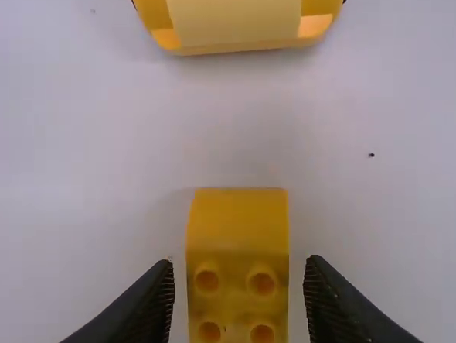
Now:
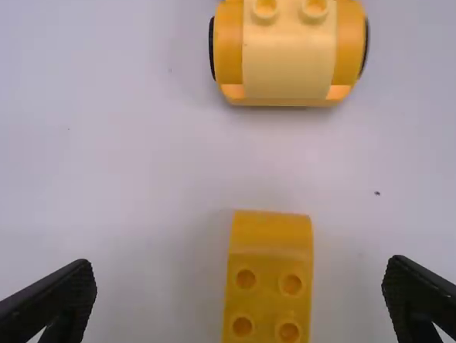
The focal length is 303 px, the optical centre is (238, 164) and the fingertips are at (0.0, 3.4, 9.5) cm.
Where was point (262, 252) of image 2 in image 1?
[224, 248]
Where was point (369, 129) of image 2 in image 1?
[360, 71]
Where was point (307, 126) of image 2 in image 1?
[280, 73]
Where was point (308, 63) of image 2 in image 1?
out of view
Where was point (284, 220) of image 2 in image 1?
[253, 201]
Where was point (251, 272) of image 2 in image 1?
[214, 273]
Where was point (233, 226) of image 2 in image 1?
[190, 216]
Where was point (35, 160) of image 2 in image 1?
out of view
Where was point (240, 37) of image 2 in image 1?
out of view
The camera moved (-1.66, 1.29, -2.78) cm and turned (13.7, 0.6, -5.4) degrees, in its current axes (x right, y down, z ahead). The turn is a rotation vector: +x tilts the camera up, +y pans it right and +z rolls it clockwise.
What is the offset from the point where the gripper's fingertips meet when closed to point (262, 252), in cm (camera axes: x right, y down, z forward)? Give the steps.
In image 1: (224, 248)
Lens distortion: small
With the camera's turn undone = (224, 248) rotated by (-13.7, -0.6, 5.4) degrees = (207, 331)
Parallax in y = 331 - 252 = 79 px
Pixels from centre = 331 - 164 = 167 px
Depth = (focal length × move down - pixels from centre × move ahead) / parallax = (303 × 1.29 - 167 × (-2.78)) / 79 = (390.87 - (-464.26)) / 79 = 855.13 / 79 = 10.8 cm
Right of the camera = (x - centre x) × depth / focal length = (262 - 238) × 10.8 / 303 = 0.9 cm
Down from the camera = (y - centre y) × depth / focal length = (252 - 164) × 10.8 / 303 = 3.1 cm
Offset = (right, down, depth) - fingertips = (0.9, 3.1, 10.8) - (0.0, 3.4, 9.5) = (0.9, -0.3, 1.3) cm
Between the fingers? maybe
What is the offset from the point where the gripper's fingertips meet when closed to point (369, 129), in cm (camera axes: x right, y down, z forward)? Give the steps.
In image 1: (360, 71)
Lens distortion: small
With the camera's turn undone = (360, 71) rotated by (-13.7, -0.6, 5.4) degrees = (356, 157)
Parallax in y = 157 - 129 = 28 px
Pixels from centre = 157 - 164 = -7 px
Depth = (focal length × move down - pixels from centre × move ahead) / parallax = (303 × 1.29 - (-7) × (-2.78)) / 28 = (390.87 - 19.46) / 28 = 371.41 / 28 = 13.3 cm
Right of the camera = (x - centre x) × depth / focal length = (369 - 238) × 13.3 / 303 = 5.8 cm
Down from the camera = (y - centre y) × depth / focal length = (129 - 164) × 13.3 / 303 = -1.5 cm
Offset = (right, down, depth) - fingertips = (5.8, -1.5, 13.3) - (0.0, 3.4, 9.5) = (5.8, -4.9, 3.8) cm
Between the fingers? no
